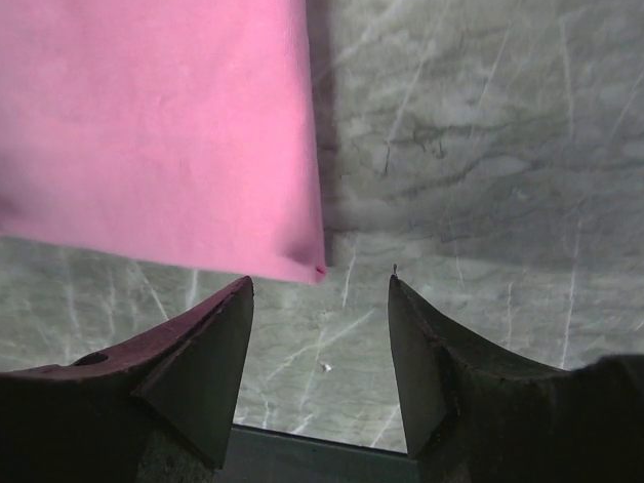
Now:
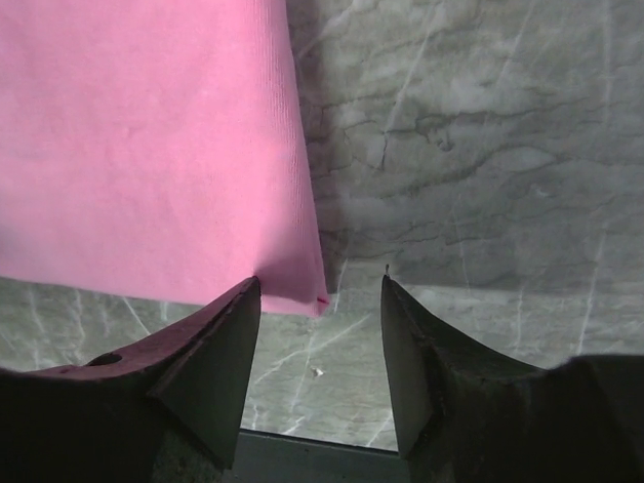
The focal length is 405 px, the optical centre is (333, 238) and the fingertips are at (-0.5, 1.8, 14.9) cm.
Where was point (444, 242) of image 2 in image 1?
[440, 240]
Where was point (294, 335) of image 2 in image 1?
[306, 330]
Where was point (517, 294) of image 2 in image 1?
[506, 290]
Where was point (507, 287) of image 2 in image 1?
[496, 283]
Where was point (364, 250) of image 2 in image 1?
[369, 248]
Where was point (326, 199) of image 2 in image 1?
[337, 200]
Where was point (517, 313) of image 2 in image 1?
[507, 308]
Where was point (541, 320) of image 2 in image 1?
[530, 315]
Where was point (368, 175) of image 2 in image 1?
[374, 179]
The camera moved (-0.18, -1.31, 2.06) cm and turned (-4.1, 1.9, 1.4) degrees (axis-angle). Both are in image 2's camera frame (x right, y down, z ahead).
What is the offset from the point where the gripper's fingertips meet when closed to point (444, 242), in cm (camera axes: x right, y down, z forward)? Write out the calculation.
In image 1: (440, 240)
Lens distortion: small
Corrected for the turn = (440, 240) rotated by (4.1, -1.9, -1.4) degrees = (426, 209)
Shift in y = 209 - 242 = -33 px
Pixels from centre = 209 - 238 = -29 px
Depth = (focal length * move down - pixels from centre * move ahead) / shift = (405 * (-1.31) - (-29) * 2.06) / (-33) = (-530.55 - (-59.74)) / (-33) = -470.81 / (-33) = 14.3 cm
Right of the camera = (x - centre x) * depth / focal length = (444 - 333) * 14.3 / 405 = 3.9 cm
Down from the camera = (y - centre y) * depth / focal length = (242 - 238) * 14.3 / 405 = 0.1 cm
Offset = (right, down, depth) - fingertips = (3.9, 0.1, 14.3) - (-0.5, 1.8, 14.9) = (4.4, -1.7, -0.6) cm
Would closing now pinch that exact spot? maybe
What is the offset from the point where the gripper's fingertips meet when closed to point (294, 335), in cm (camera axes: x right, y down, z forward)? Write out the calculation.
In image 1: (306, 330)
Lens distortion: small
Corrected for the turn = (306, 330) rotated by (4.1, -1.9, -1.4) degrees = (295, 301)
Shift in y = 301 - 335 = -34 px
Pixels from centre = 301 - 238 = 63 px
Depth = (focal length * move down - pixels from centre * move ahead) / shift = (405 * (-1.31) - 63 * 2.06) / (-34) = (-530.55 - 129.78) / (-34) = -660.33 / (-34) = 19.4 cm
Right of the camera = (x - centre x) * depth / focal length = (294 - 333) * 19.4 / 405 = -1.9 cm
Down from the camera = (y - centre y) * depth / focal length = (335 - 238) * 19.4 / 405 = 4.6 cm
Offset = (right, down, depth) - fingertips = (-1.9, 4.6, 19.4) - (-0.5, 1.8, 14.9) = (-1.4, 2.8, 4.5) cm
Would closing now pinch that exact spot? no
